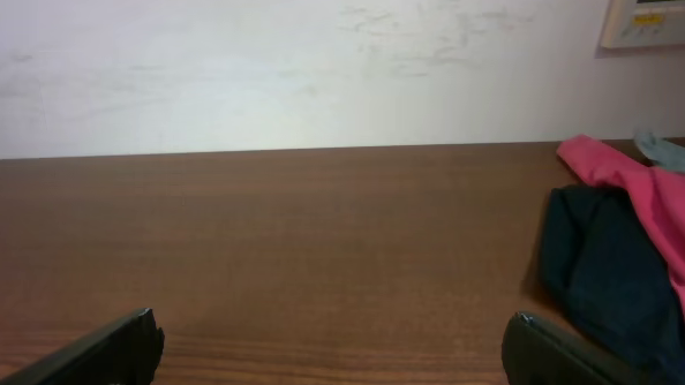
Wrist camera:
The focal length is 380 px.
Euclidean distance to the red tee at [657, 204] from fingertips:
16.1 in
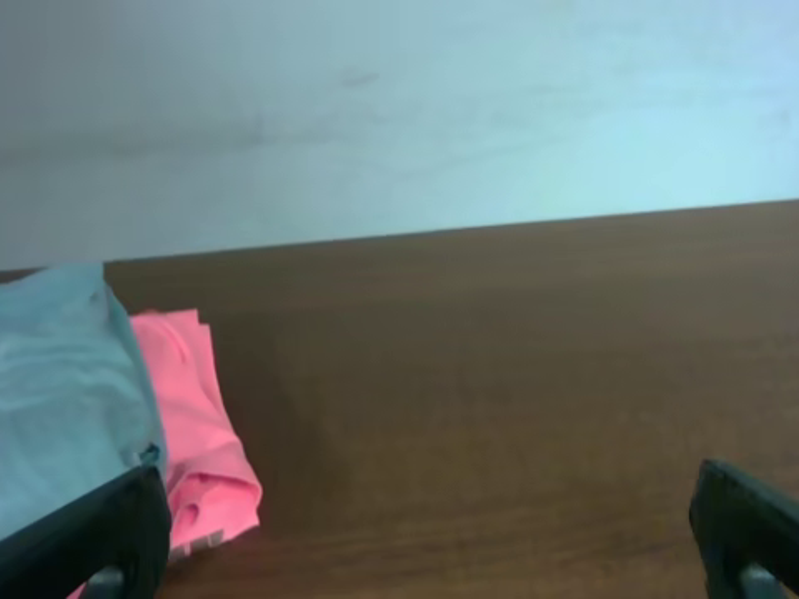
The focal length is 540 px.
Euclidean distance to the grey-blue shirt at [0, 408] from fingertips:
9.7 in
